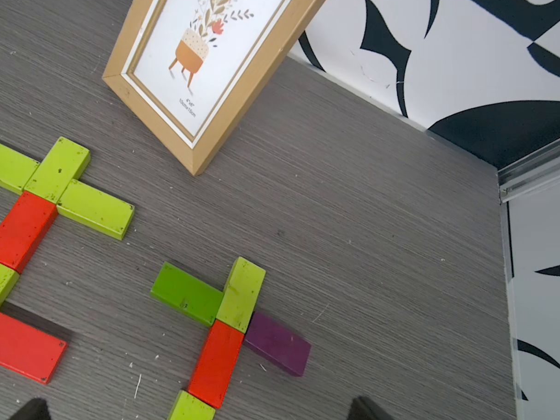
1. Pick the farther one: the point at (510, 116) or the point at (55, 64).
the point at (510, 116)
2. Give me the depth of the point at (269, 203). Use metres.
0.343 meters
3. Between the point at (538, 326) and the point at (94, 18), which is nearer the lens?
the point at (94, 18)
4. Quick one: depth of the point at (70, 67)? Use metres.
0.310 meters
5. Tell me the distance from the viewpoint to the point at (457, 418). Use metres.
0.335 meters
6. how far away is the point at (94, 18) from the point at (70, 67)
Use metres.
0.083 meters
